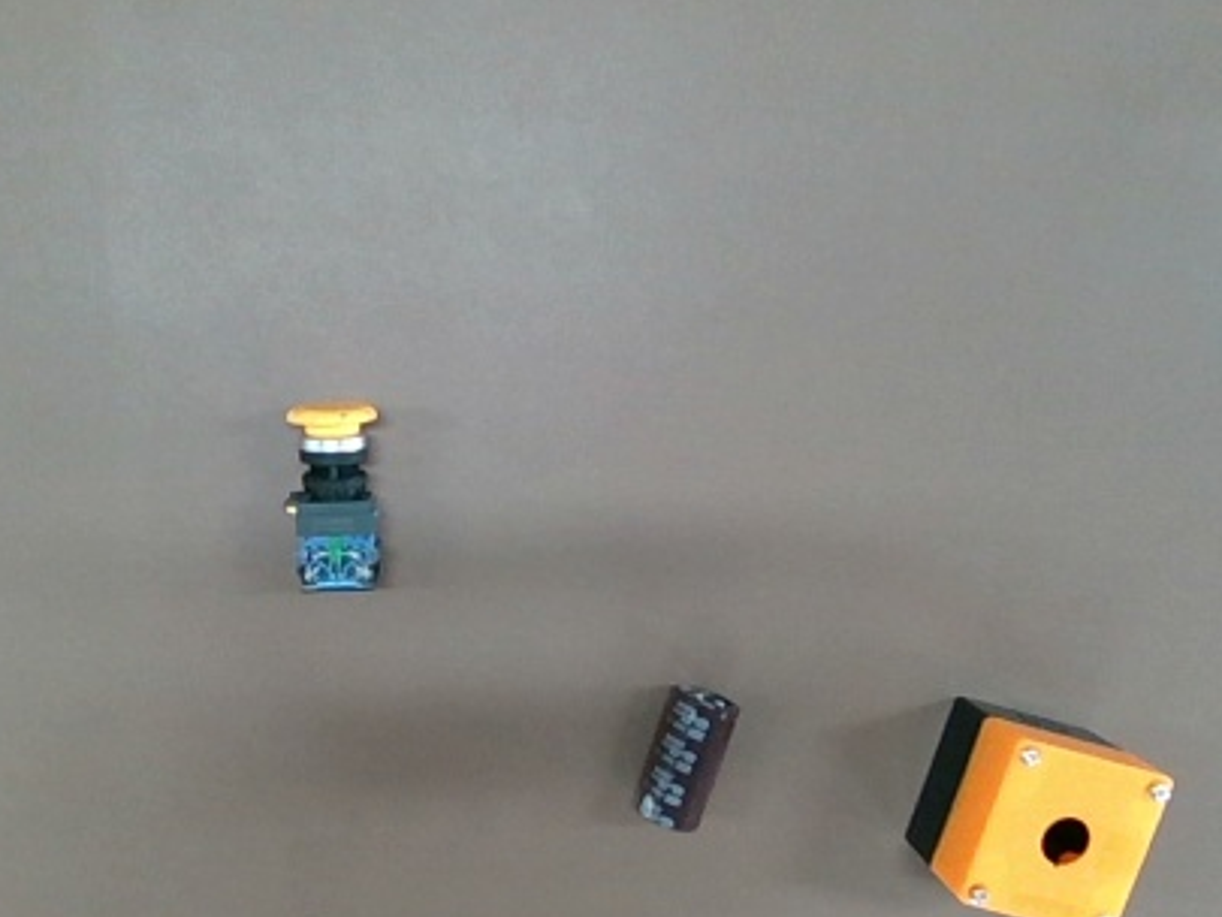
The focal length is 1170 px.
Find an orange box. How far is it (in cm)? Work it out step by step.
Pixel: (1039, 815)
Opposite edges: (1002, 914), (1068, 730)
Span in the image = √((1068 - 1002)² + (914 - 730)²) = 195 px
True span ≈ 8.5 cm
Distance = focal length × true span / span in the image = 1170 × 8.5 / 195 = 51.0 cm
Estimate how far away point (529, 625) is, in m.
0.539
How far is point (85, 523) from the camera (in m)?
0.527
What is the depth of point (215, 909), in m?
0.565
